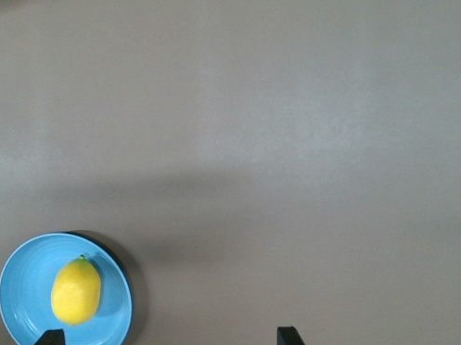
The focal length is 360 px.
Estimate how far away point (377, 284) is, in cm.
46.0
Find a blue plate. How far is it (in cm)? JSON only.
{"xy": [32, 267], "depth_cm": 51.6}
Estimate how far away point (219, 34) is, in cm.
45.0
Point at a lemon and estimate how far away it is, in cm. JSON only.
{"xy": [77, 284], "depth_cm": 45.5}
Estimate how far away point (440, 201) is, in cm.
43.7
